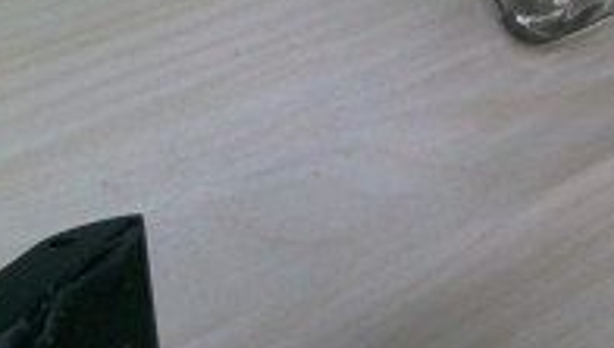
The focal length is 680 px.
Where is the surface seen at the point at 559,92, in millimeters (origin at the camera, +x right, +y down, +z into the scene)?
(68, -22, 177)

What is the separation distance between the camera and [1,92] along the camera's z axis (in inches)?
7.49

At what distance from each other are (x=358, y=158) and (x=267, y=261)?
0.114 feet

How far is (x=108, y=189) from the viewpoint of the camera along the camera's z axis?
178mm

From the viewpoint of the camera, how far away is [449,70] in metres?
0.182

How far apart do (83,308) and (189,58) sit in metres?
0.118

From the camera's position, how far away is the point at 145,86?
0.615 feet

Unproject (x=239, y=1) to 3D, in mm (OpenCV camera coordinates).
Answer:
(-17, -47, 194)

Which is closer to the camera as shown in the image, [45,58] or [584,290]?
[584,290]

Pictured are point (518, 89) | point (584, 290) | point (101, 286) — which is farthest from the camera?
point (518, 89)

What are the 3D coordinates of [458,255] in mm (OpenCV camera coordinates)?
(38, 20, 164)

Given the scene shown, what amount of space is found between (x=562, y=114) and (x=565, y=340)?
6.0cm

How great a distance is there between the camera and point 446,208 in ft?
0.553

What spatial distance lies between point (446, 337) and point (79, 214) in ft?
0.308

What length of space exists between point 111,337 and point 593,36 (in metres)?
0.152

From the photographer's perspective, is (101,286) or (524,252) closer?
(101,286)

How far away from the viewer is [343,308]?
16.2 centimetres

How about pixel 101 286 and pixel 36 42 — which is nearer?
pixel 101 286

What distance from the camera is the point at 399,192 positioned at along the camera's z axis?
17.1 centimetres

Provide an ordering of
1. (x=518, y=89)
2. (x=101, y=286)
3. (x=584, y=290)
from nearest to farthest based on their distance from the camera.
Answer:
(x=101, y=286)
(x=584, y=290)
(x=518, y=89)

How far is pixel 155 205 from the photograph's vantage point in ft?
0.577

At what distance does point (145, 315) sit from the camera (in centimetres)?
9.6

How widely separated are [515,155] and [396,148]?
3.1cm
